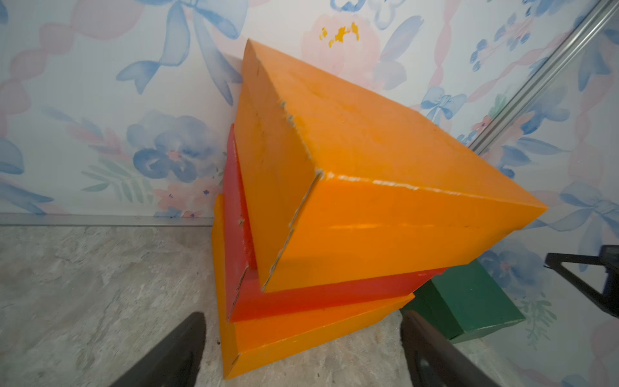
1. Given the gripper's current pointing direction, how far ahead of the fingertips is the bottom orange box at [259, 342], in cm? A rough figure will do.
10 centimetres
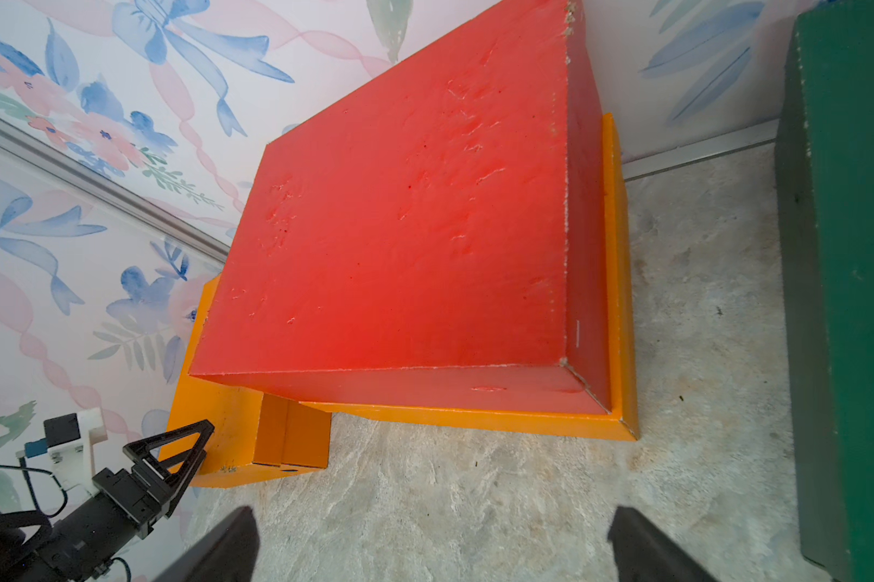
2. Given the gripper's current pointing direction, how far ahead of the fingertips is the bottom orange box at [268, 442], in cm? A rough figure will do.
28 centimetres
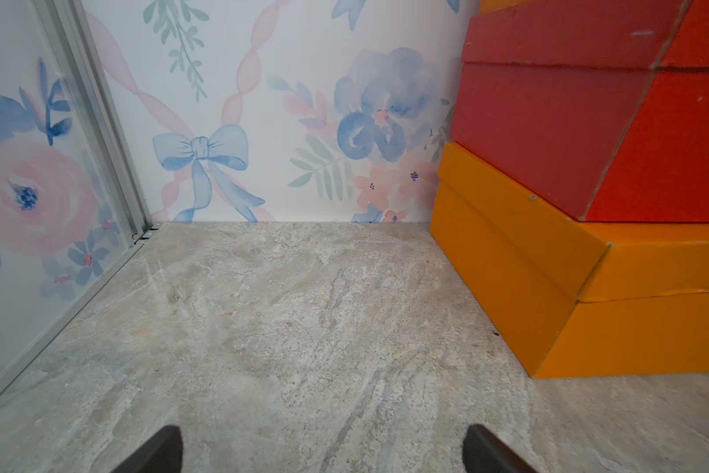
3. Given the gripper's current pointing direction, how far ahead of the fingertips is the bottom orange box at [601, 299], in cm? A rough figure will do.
10 centimetres
